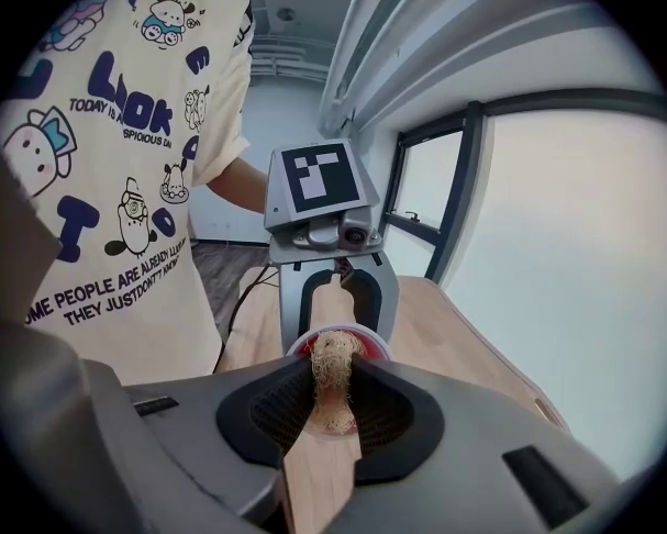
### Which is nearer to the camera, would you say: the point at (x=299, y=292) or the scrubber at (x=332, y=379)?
scrubber at (x=332, y=379)

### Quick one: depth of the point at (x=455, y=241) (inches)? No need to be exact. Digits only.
34

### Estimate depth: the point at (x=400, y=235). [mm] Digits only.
1414

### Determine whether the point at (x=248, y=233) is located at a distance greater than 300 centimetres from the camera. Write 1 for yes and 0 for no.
0

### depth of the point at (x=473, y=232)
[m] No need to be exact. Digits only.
0.76

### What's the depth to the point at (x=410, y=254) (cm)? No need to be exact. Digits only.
127

